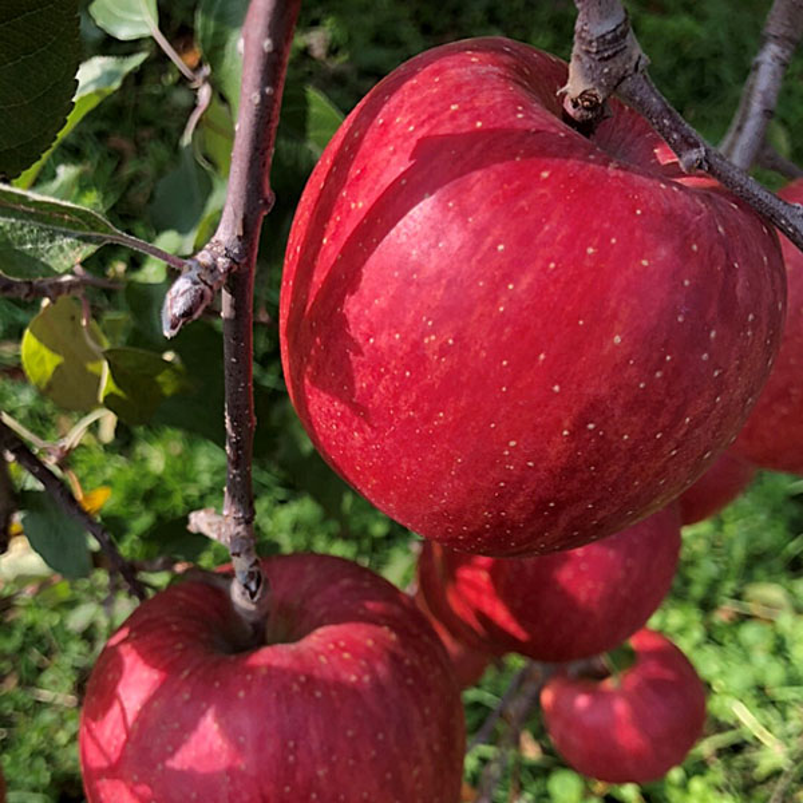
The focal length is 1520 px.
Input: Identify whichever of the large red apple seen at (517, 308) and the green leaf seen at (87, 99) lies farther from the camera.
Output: the green leaf
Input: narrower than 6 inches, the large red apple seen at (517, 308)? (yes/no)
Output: yes
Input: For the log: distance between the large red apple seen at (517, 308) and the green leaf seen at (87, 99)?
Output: 5.6 inches
